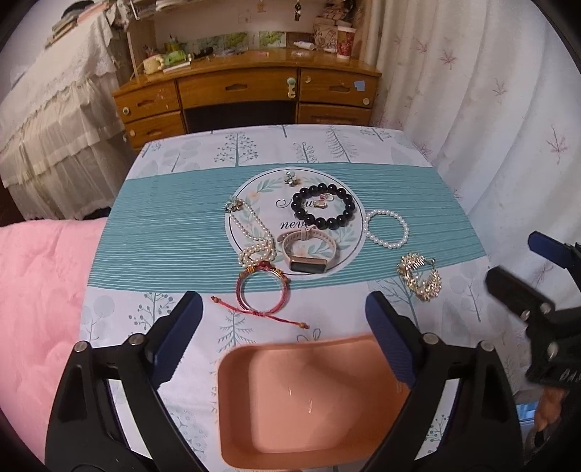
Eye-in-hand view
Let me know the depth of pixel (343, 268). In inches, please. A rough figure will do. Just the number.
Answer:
11
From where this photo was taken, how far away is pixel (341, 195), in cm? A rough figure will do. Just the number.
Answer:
34
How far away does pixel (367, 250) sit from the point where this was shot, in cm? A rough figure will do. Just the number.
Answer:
29
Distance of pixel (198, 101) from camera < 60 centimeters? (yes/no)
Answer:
No
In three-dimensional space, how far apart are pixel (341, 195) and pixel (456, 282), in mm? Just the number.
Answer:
232
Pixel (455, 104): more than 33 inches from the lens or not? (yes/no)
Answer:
No
